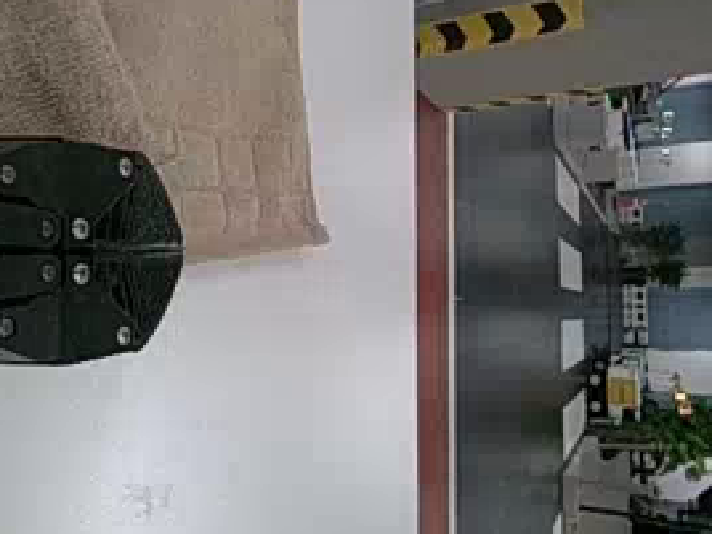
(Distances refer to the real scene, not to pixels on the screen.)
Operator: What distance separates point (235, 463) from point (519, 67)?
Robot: approximately 246 cm
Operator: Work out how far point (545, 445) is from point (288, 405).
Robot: approximately 549 cm
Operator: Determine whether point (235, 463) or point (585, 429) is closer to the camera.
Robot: point (235, 463)
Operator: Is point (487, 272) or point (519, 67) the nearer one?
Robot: point (519, 67)
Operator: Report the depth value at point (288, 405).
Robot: approximately 36 cm
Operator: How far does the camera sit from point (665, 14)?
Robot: approximately 197 cm
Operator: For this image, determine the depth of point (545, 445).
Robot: approximately 532 cm
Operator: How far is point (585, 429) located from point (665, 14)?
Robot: approximately 692 cm
